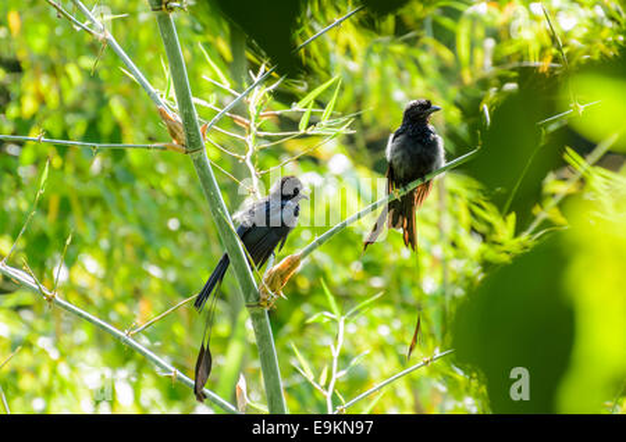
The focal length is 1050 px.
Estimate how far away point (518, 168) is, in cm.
99.9
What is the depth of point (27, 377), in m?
2.42
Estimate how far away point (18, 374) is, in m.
2.43
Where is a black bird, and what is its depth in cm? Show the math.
Pixel: (258, 246)
Edge pixels: (194, 388), (291, 177)
Apparent span = sqrt((291 - 194)**2 + (388 - 177)**2) = 232 px
Physical span ~ 41.0 cm
Distance from the camera = focal length * physical span / apparent span = 1050 * 41.0 / 232 = 185.6 cm
